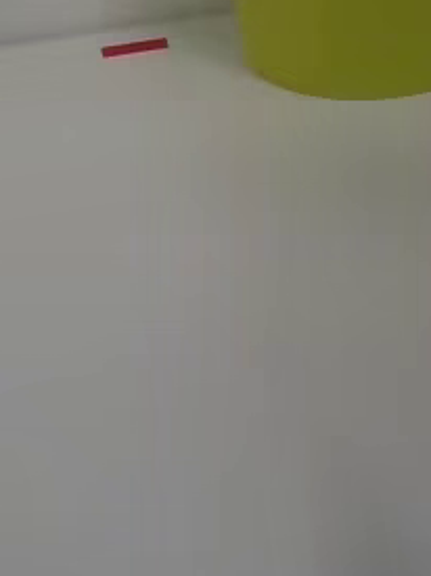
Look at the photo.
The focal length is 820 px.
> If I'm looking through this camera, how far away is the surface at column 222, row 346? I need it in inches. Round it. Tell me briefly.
The surface at column 222, row 346 is at a depth of 13 inches.
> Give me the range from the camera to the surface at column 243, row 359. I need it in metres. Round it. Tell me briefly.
The depth of the surface at column 243, row 359 is 0.31 metres.
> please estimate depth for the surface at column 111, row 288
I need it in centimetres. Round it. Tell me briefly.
The surface at column 111, row 288 sits 36 centimetres from the camera.
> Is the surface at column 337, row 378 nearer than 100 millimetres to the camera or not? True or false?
false
